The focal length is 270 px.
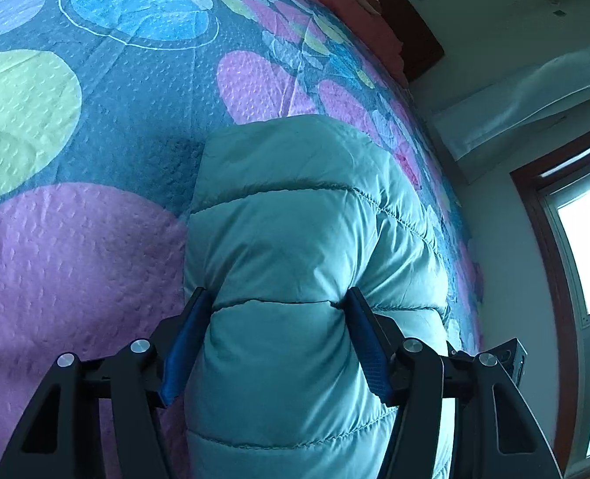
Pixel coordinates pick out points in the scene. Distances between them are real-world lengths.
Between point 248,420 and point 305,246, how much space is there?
2.66 inches

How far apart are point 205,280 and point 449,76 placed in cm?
186.5

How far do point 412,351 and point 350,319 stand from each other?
33mm

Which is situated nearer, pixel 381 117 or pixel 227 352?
pixel 227 352

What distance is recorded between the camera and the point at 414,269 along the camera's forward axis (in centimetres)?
12.9

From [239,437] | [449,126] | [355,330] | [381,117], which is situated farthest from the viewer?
[449,126]

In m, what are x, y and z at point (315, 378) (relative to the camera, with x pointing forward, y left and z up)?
(0.088, -0.008, -0.050)

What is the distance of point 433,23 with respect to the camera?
1.141 m

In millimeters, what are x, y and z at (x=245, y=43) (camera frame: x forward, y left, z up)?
(232, 51, 213)

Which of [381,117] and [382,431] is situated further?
[381,117]

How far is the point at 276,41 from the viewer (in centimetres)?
29.0

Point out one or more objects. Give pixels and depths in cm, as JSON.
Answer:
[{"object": "light teal quilted puffer jacket", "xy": [303, 250], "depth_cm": 9.8}, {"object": "dotted bedspread", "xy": [58, 272], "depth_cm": 7.7}]

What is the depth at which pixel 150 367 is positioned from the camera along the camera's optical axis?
66 mm

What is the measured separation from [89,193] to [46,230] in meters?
0.028

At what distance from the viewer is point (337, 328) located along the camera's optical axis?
0.100 m

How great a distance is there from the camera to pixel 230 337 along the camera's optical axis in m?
0.093

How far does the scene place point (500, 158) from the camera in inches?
32.39

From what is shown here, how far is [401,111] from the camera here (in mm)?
726
